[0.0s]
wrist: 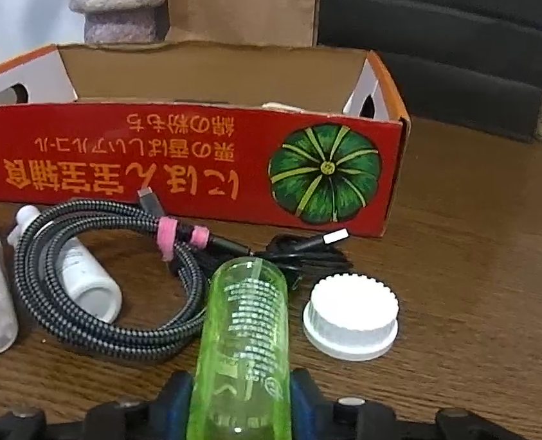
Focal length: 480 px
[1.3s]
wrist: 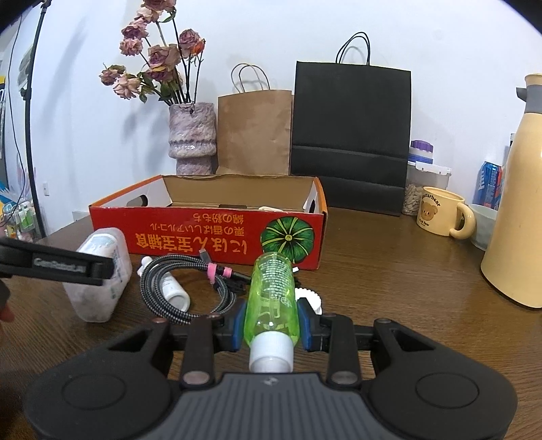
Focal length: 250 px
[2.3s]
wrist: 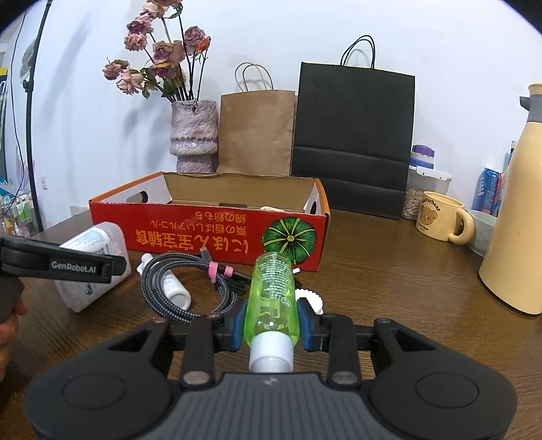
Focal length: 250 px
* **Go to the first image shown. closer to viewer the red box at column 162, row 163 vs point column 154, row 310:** Point column 154, row 310.
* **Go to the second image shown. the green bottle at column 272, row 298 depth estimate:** 13 cm.
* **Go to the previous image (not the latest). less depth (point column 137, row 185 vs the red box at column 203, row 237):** The red box at column 203, row 237.
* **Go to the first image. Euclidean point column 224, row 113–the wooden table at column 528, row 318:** 19 cm.
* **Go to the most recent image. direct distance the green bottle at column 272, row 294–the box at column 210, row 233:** 18 cm.
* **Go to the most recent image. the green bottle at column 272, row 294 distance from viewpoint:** 13 cm.
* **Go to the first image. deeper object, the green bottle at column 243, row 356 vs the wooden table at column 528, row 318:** The wooden table.
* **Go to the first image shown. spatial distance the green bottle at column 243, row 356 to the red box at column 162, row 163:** 16 cm.
